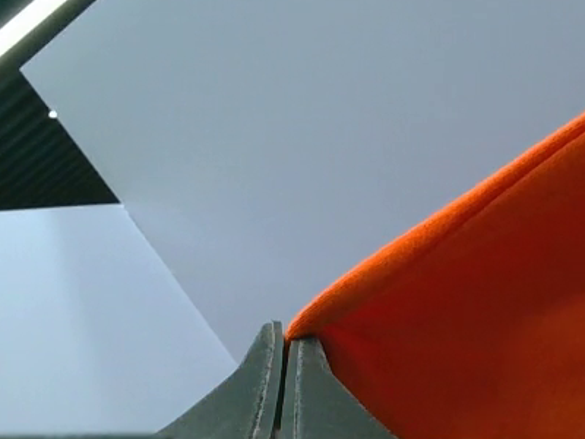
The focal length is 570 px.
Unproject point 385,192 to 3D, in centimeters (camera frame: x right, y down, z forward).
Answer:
(13.2, -3.7, 81.5)

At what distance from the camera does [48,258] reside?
2.684ft

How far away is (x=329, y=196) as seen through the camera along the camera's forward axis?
2.760ft

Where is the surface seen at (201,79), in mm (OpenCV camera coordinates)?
(-133, -204, 865)

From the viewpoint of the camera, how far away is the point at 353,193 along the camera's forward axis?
0.83 meters

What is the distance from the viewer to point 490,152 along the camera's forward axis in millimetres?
766

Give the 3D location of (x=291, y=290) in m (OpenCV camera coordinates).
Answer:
(-0.001, 0.111, 0.886)

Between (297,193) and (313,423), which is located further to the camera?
(297,193)

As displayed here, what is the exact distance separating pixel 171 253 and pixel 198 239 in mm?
55

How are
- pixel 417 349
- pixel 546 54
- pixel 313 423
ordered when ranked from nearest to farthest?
1. pixel 313 423
2. pixel 417 349
3. pixel 546 54

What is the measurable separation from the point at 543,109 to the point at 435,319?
68.4 centimetres

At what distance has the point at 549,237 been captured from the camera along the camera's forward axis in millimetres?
137

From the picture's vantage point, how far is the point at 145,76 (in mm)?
889

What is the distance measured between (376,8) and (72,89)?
1.597ft

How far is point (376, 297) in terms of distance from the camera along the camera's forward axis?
0.13 m

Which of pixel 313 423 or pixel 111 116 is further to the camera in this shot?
pixel 111 116

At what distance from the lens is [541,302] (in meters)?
0.15

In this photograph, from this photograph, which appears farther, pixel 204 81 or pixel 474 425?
pixel 204 81

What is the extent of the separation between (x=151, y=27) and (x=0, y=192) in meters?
2.57

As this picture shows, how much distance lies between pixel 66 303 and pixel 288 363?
0.75 meters

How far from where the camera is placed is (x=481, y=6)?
0.74 m

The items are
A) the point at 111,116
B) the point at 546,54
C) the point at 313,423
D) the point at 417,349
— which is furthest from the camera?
the point at 111,116

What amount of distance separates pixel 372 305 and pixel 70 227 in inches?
32.44
